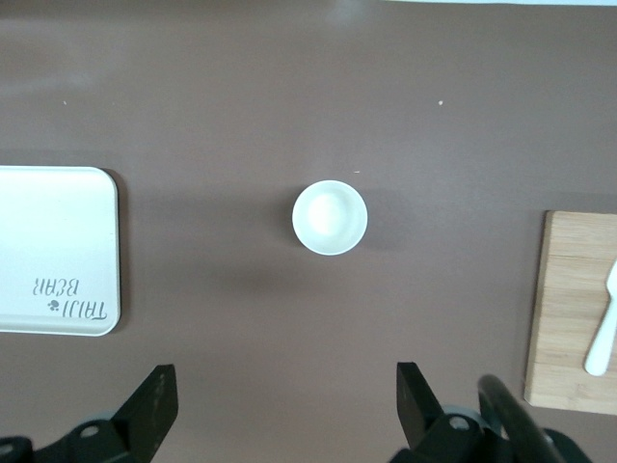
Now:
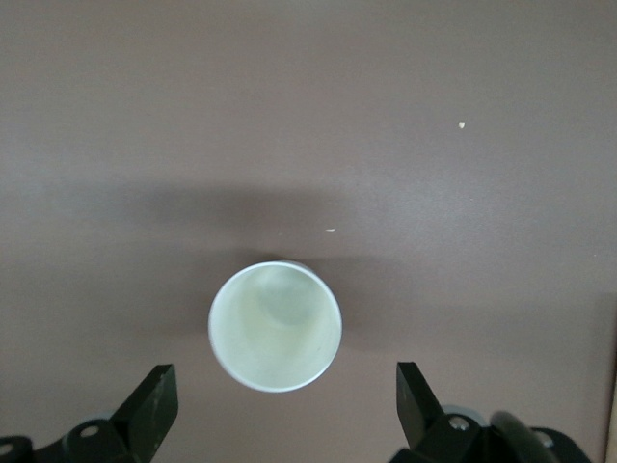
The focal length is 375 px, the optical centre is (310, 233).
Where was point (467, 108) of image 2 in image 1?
[443, 92]
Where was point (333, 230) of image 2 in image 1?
[358, 172]
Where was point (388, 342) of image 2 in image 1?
[395, 244]
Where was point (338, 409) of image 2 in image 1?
[362, 289]
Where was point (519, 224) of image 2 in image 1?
[477, 166]
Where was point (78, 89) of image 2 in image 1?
[193, 84]
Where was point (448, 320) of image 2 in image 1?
[433, 229]
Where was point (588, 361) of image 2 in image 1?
[523, 254]
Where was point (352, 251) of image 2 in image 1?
[371, 185]
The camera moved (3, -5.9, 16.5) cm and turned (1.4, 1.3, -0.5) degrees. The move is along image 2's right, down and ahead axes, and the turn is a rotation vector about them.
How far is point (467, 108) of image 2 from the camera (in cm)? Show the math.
Same point in image 1: (443, 92)
Lens distortion: small
With the camera's turn undone = (443, 92) rotated by (-1.4, -1.3, 0.5) degrees = (434, 105)
Shift in x = 434 - 467 = -33 px
Pixels from centre = 434 - 310 = 124 px
Depth = (focal length * move right - pixels from centre * move ahead) / shift = (375 * 3 - 124 * 16.5) / (-33) = (1125 - 2046) / (-33) = -921 / (-33) = 27.9 cm
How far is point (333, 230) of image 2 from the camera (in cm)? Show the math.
Same point in image 1: (358, 172)
Lens distortion: small
With the camera's turn undone = (358, 172) rotated by (-1.4, -1.3, 0.5) degrees = (350, 182)
Shift in y = 182 - 230 = -48 px
Pixels from centre = 182 - 233 = -51 px
Depth = (focal length * move down - pixels from centre * move ahead) / shift = (375 * (-5.9) - (-51) * 16.5) / (-48) = (-2212.5 - (-841.5)) / (-48) = -1371 / (-48) = 28.6 cm
